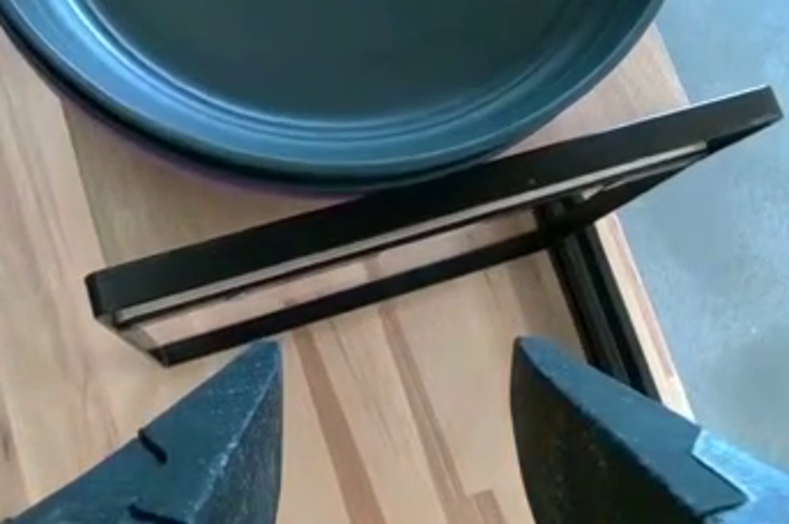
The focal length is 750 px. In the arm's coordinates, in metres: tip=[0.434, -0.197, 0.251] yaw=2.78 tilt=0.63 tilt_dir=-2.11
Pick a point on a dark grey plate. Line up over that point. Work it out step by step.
Dark grey plate: at (334, 1)
Going straight down, the gripper lands at: (283, 422)
Error right in the picture ≈ -0.001 m
Error up in the picture ≈ 0.107 m
Picture right, in the arm's axes = (cos(yaw), sin(yaw)) = (cos(2.78), sin(2.78)) = (-0.935, 0.354)
Picture up, in the arm's axes = (-sin(yaw), cos(yaw)) = (-0.354, -0.935)
Move = error right * picture right + error up * picture up = -0.001 * (-0.935, 0.354) + 0.107 * (-0.354, -0.935) = (-0.037, -0.100) m
Goal = tip + move = (0.434, -0.197) + (-0.037, -0.100) = (0.397, -0.297) m
Length of the move = sqrt((-0.037)^2 + (-0.100)^2) = 0.107 m
Already lined up (within 0.02 m)? 0.107 >= 0.02, so no
